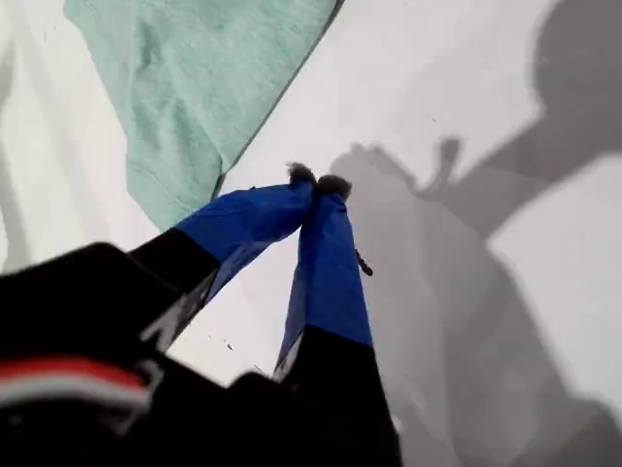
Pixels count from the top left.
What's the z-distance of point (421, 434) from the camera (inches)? 7.8 inches
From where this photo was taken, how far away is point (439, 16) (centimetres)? 14.2 centimetres
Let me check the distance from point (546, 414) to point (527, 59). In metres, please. 0.115 metres
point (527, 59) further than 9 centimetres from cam yes
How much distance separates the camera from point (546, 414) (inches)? 6.4 inches
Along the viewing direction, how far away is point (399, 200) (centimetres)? 17.2 centimetres
